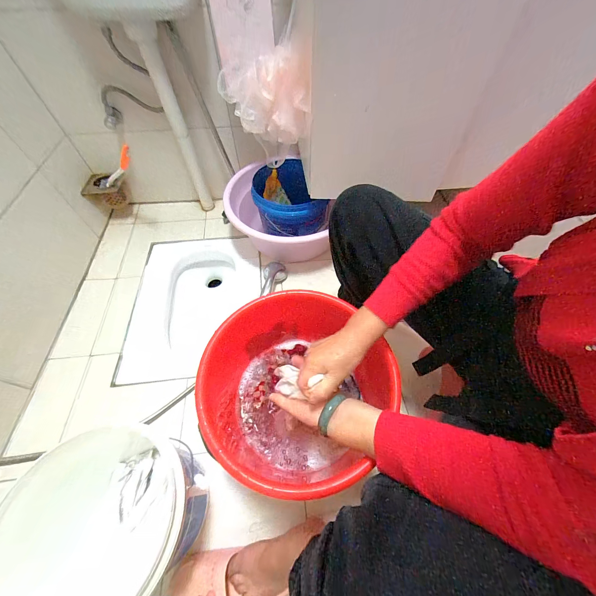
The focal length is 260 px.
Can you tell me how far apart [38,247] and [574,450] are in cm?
122.0

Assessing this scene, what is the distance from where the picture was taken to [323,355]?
0.366 meters

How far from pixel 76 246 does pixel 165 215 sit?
12.96 inches

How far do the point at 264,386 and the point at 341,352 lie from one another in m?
0.285

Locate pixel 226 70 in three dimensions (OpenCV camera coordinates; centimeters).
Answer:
(-16.5, -52.1, 58.5)

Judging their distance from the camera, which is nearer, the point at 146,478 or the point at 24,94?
the point at 146,478

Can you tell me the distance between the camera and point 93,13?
0.646 metres

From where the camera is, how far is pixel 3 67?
0.746m

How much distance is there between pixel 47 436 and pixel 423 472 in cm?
86.9

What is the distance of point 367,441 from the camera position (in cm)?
33.2

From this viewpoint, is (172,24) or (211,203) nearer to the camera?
(172,24)

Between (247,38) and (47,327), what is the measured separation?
100.4cm

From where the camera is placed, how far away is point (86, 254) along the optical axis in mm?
912

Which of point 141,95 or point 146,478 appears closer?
point 146,478

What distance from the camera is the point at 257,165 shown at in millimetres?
966

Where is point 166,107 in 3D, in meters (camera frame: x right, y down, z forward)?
(-0.417, -0.601, 0.806)

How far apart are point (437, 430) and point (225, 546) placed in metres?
0.508

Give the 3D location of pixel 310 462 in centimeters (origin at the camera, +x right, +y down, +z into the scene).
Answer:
(2.5, 31.8, 49.5)

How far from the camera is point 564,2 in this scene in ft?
1.706

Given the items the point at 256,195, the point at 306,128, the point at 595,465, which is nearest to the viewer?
the point at 595,465

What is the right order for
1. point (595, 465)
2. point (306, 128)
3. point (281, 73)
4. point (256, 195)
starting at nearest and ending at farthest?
point (595, 465), point (281, 73), point (306, 128), point (256, 195)

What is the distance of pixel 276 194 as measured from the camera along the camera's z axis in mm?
902

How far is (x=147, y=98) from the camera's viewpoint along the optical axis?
0.804m
